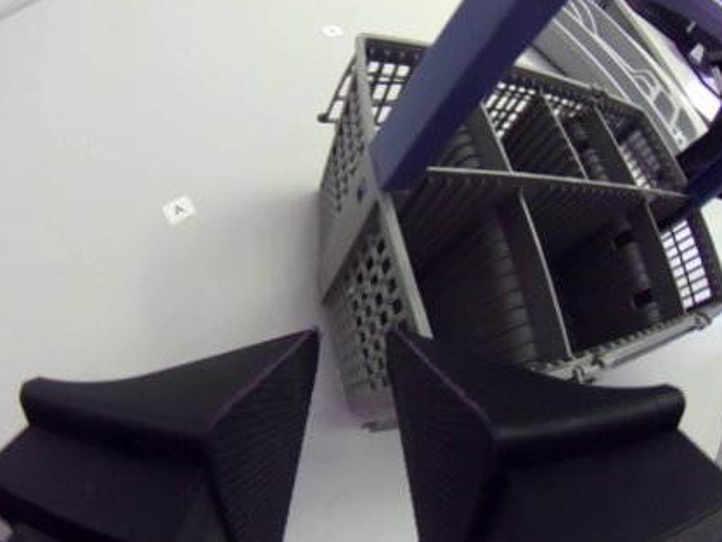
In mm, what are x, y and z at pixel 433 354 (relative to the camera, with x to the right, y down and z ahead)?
(16, 18, 83)

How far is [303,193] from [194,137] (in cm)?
8.7

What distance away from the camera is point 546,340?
0.15 metres

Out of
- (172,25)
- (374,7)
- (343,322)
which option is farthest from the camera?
(374,7)

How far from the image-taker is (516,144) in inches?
8.96

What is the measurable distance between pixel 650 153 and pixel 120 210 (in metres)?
0.35

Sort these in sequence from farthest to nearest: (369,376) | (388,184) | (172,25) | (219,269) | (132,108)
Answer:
(172,25)
(132,108)
(219,269)
(369,376)
(388,184)

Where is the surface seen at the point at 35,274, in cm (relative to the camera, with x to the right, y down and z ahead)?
(-19.4, 0.7, 17.6)

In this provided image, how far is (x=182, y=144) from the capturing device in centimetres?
23.5

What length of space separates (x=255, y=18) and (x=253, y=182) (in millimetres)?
196

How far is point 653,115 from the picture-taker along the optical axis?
15.68 inches

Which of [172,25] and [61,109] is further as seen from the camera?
[172,25]

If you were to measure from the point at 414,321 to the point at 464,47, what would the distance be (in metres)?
0.08

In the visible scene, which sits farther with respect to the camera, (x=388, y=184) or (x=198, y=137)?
(x=198, y=137)

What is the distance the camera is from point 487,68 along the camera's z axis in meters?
0.09

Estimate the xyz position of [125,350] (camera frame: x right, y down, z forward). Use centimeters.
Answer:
(-12.5, 4.5, 18.0)

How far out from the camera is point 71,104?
8.72 inches

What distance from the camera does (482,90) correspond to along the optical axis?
9.5 centimetres

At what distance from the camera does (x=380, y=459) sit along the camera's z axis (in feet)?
0.64

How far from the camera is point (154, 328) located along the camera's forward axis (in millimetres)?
190

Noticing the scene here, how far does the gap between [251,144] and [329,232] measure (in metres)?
0.10

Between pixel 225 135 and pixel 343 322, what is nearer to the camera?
pixel 343 322

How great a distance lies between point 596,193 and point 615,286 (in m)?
0.07
